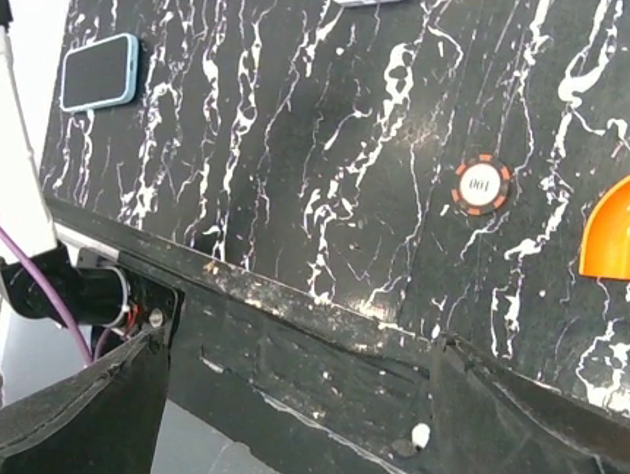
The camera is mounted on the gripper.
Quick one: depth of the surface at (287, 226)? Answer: 48.7 cm
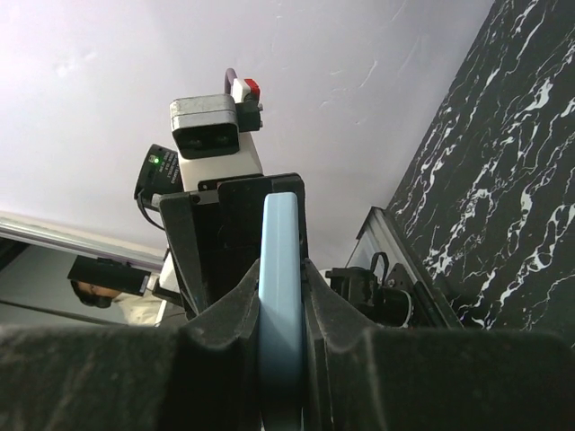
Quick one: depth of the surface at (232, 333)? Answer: 7.4 cm
